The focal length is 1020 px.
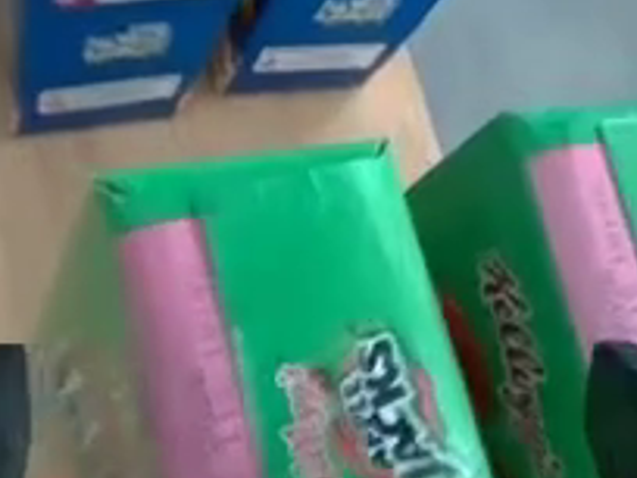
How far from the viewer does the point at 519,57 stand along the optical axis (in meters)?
1.577

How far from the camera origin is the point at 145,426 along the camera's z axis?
121 millimetres

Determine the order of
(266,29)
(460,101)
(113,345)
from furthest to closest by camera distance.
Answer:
(460,101) > (266,29) > (113,345)

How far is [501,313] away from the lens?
153 mm

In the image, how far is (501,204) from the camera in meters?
0.150

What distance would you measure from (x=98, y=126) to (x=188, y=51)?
1.57 inches

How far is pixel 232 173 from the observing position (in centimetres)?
12.8

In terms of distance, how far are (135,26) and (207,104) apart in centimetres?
6.1

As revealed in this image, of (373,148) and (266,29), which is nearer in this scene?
(373,148)

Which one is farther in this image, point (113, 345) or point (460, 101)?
point (460, 101)

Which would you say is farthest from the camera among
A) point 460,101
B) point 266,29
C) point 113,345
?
point 460,101

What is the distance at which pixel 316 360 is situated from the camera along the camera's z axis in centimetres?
12.4

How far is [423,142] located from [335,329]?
6.61 inches

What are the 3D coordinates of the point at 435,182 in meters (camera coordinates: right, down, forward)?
(0.019, -0.009, 0.167)

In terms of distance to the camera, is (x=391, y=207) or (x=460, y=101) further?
(x=460, y=101)

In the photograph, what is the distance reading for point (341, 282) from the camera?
0.128 meters

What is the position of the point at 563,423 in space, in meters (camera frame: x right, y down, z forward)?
(0.033, 0.025, 0.142)

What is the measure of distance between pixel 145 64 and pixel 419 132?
0.304 feet

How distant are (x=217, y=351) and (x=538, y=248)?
0.050 metres

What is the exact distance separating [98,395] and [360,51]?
0.134m

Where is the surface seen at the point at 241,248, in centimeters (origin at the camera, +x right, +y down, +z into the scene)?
(-1.0, 0.1, 12.5)

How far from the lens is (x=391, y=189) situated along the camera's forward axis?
138 mm

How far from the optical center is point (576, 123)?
148 millimetres
